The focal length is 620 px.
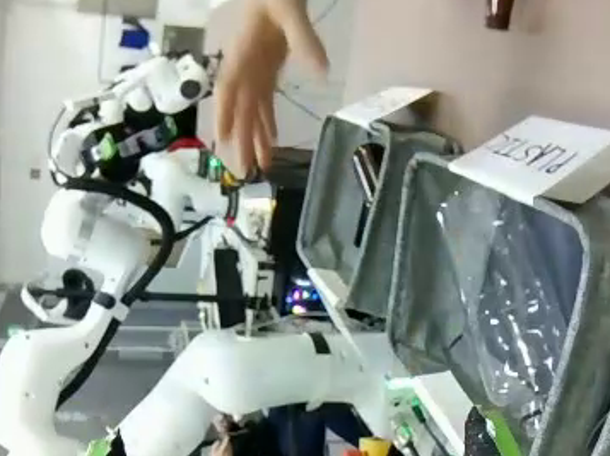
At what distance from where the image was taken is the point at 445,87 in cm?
75.0

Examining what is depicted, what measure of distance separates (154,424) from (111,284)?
9.78 inches

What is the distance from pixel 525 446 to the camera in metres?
0.496

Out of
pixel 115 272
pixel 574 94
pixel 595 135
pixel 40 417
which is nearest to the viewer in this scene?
pixel 595 135

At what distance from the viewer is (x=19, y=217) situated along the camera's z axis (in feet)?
18.054

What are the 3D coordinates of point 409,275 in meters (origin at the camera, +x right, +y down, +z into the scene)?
(0.111, 0.050, 0.656)

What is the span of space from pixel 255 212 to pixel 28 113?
418.7 centimetres

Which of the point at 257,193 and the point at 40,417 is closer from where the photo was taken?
the point at 40,417

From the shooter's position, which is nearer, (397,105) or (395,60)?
(397,105)

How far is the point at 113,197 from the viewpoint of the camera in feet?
2.921

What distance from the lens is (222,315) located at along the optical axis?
217.6 cm

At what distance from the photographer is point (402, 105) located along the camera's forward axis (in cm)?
75.2

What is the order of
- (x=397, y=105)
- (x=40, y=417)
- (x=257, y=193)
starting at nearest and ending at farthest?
(x=397, y=105)
(x=40, y=417)
(x=257, y=193)

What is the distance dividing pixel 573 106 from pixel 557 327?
198 mm

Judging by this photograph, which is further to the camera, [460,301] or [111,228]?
[111,228]

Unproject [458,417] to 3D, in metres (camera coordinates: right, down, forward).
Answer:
(0.140, 0.168, 0.532)

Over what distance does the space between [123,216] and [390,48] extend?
498 millimetres

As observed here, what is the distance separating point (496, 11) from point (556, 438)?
0.408 metres

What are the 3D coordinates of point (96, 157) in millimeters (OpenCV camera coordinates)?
(-284, -100, 821)

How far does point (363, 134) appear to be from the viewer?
3.029 feet

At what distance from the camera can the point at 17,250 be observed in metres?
5.545

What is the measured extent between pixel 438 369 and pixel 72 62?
5527 mm

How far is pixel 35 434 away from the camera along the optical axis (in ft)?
2.836
